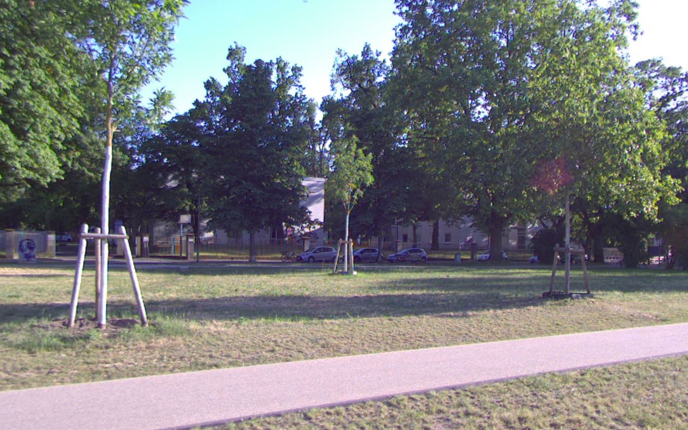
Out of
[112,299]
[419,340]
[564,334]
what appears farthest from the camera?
[112,299]

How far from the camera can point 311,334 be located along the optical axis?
7.55 metres

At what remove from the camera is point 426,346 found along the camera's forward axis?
7185 mm

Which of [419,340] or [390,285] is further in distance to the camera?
[390,285]

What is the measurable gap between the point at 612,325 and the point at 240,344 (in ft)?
22.1

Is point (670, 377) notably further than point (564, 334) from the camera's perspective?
No

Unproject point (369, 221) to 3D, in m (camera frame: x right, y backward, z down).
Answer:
(1.75, -39.23, 0.51)

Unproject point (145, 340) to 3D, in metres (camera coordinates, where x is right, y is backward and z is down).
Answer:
(-2.43, -6.56, 1.47)

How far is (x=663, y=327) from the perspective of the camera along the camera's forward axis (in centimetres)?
975

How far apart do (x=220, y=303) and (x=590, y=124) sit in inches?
375

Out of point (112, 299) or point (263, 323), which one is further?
point (112, 299)

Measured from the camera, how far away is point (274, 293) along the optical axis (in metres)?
13.1

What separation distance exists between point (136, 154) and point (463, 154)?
37924mm

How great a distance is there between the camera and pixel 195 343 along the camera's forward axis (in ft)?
21.8

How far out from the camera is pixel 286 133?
31731 millimetres

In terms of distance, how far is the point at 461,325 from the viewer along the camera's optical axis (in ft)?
29.8

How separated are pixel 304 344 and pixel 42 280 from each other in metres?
11.1

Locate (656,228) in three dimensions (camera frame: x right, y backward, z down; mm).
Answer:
(23673, -43178, 1011)

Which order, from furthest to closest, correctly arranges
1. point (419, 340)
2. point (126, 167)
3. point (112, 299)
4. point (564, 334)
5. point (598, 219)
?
point (126, 167)
point (598, 219)
point (112, 299)
point (564, 334)
point (419, 340)

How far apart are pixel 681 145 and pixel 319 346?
16604 mm

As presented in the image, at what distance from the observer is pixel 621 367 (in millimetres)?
6669

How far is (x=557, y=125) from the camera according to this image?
42.9ft

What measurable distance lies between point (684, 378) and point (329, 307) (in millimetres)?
5995
